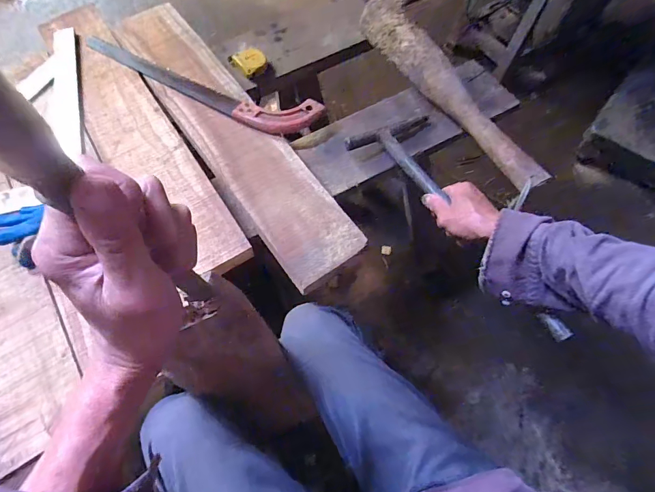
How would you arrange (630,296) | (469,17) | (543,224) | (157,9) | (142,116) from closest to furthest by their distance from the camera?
(630,296) < (543,224) < (142,116) < (157,9) < (469,17)

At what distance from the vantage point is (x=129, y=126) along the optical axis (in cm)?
65.4

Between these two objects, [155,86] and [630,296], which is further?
[155,86]

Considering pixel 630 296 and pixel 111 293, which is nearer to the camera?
pixel 111 293

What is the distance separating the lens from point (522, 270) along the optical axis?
495 millimetres

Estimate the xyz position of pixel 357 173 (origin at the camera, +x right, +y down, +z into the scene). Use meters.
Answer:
(0.048, -0.122, 0.673)

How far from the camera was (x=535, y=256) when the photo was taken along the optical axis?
0.479 metres

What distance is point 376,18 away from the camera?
775 mm

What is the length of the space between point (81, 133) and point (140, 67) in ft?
0.588

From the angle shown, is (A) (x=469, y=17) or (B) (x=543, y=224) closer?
(B) (x=543, y=224)

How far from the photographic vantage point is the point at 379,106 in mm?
751

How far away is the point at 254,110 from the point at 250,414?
0.475 metres

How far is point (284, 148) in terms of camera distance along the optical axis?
639 mm

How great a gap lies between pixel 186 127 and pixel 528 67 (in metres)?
1.160

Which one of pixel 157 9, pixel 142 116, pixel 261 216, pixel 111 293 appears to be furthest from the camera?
pixel 157 9

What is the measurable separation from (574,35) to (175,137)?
1107 millimetres

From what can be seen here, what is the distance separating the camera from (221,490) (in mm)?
450

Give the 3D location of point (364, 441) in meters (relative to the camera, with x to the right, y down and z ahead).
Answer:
(0.045, 0.244, 0.485)

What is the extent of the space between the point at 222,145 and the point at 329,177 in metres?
0.186

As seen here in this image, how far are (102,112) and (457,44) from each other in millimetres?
1335

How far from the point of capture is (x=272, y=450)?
0.488 metres

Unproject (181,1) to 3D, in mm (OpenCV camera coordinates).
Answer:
(-709, -1176, 1858)

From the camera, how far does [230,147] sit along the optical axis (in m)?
0.641
